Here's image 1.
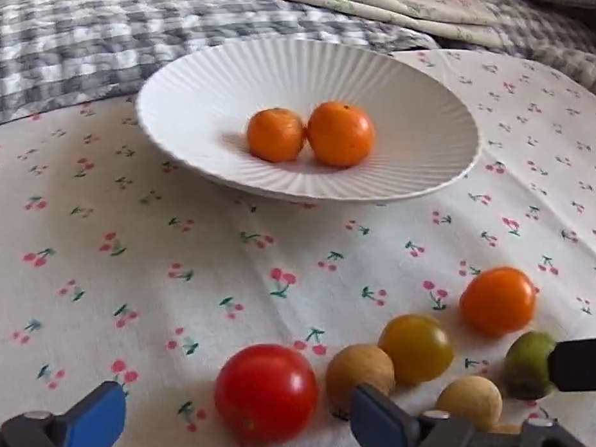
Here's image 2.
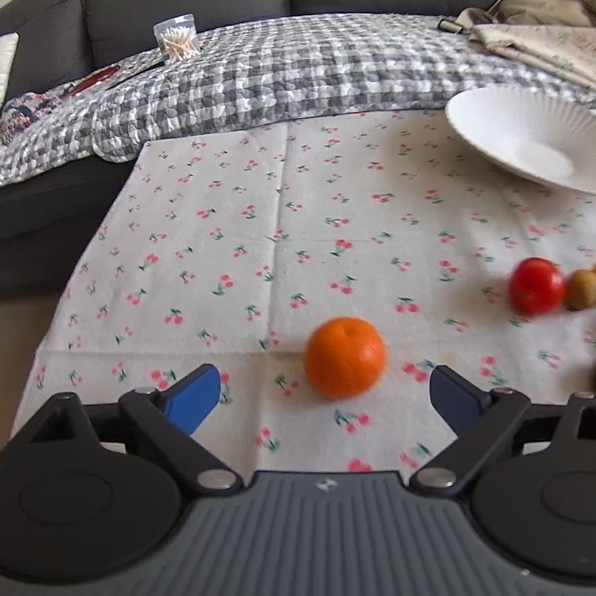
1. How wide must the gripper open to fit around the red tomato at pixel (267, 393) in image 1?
Approximately 3.7 centimeters.
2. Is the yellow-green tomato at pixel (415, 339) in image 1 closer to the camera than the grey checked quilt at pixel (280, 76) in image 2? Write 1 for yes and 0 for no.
1
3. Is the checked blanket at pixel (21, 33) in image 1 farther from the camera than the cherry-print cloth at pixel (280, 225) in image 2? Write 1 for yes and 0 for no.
1
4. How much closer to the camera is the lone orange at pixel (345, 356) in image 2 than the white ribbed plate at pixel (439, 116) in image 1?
11.4 centimeters.
